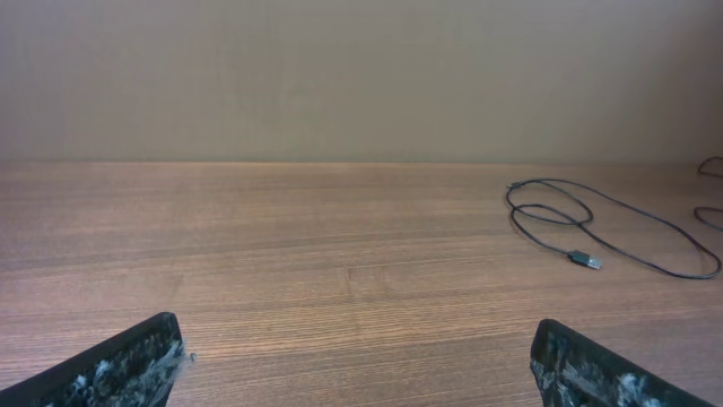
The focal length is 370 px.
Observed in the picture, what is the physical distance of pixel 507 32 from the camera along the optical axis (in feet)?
1.90

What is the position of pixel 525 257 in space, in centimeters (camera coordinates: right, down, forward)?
(19.3, 6.2, 43.1)

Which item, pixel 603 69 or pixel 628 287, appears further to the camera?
pixel 603 69

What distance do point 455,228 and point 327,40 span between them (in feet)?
1.08

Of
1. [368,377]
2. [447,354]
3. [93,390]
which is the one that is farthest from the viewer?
[447,354]

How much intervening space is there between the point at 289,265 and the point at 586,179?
0.56 metres

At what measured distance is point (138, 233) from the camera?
0.41 meters

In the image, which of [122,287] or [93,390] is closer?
[93,390]

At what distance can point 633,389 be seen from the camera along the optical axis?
63 mm

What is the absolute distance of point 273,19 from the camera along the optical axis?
0.51m

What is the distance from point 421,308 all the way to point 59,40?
0.57 metres

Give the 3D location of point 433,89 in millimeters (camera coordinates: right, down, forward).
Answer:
(117, -190, 605)

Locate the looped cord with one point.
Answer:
[588,227]

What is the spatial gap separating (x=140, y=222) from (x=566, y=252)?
508 millimetres

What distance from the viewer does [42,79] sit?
49.6 centimetres

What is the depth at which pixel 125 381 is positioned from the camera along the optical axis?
0.07m

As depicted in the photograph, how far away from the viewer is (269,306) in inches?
12.95

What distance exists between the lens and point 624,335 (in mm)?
337
